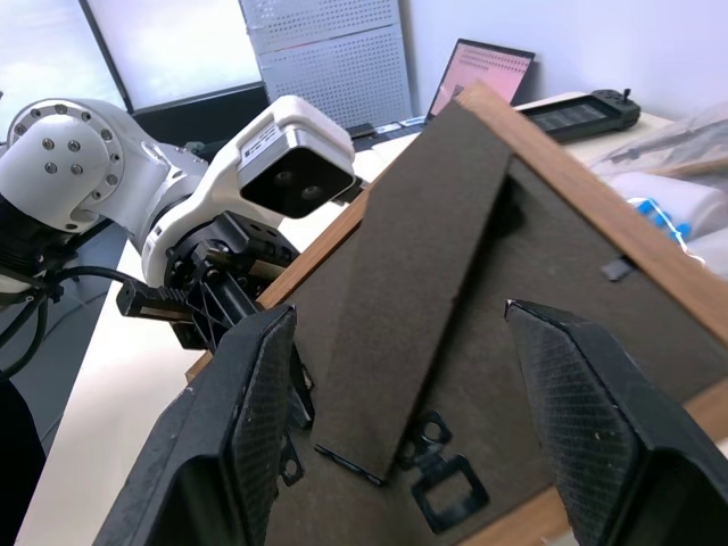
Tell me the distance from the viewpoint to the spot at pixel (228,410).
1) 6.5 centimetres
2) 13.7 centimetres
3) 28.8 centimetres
1
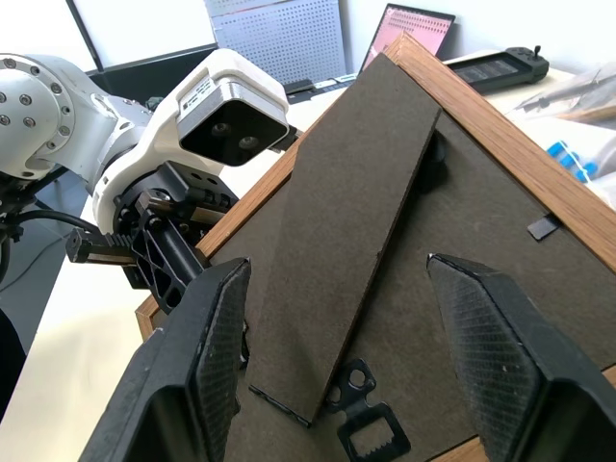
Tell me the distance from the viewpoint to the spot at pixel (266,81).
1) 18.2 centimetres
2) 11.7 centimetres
1
